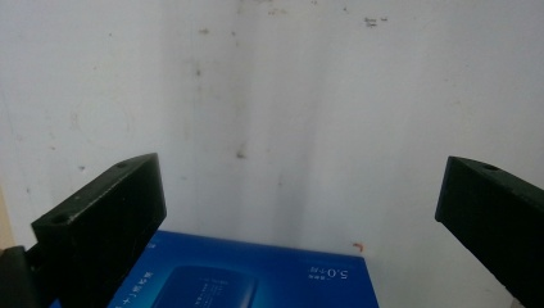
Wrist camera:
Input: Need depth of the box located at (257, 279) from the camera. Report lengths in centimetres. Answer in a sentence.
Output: Seen from the camera, the box located at (257, 279) lies at a depth of 22 centimetres.
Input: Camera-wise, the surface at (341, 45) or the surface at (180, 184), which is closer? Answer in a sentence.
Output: In this photo, of the surface at (341, 45) and the surface at (180, 184), the one closer to the camera is the surface at (341, 45).
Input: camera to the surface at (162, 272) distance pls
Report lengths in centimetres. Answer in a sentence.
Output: In this image, the depth of the surface at (162, 272) is roughly 22 centimetres.
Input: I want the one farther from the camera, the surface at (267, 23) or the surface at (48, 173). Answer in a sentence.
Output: Of the surface at (267, 23) and the surface at (48, 173), the more distant from the viewpoint is the surface at (48, 173).
